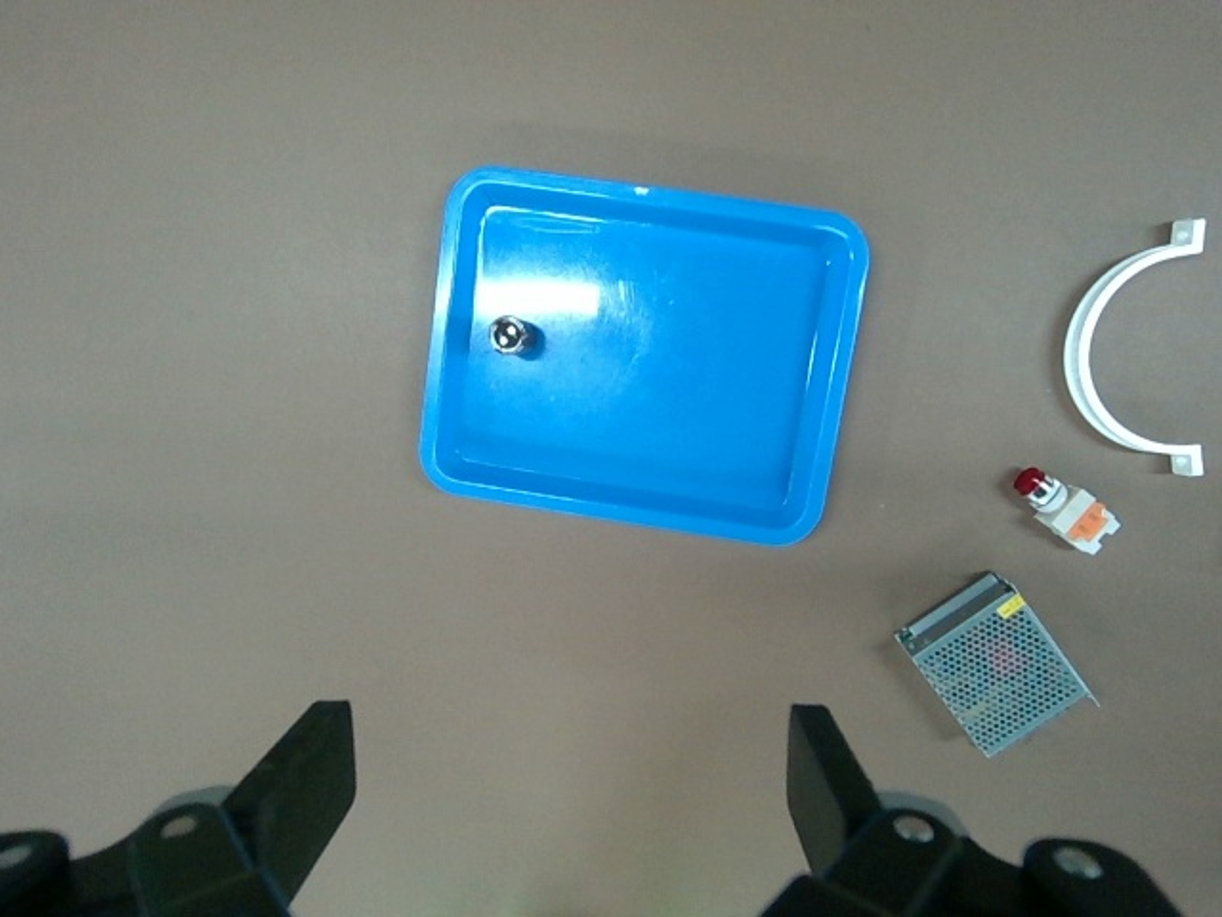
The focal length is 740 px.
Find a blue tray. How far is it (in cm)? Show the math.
Pixel: (680, 323)
Edge pixels: (434, 321), (847, 385)
Apparent size = sqrt((847 - 434)**2 + (385 - 321)**2) = 418 px
True size ~ 33.3 cm
Depth = focal length * true size / apparent size = 740 * 33.3 / 418 = 59.0 cm
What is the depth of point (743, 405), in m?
0.616
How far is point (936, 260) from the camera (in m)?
0.590
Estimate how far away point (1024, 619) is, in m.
0.587
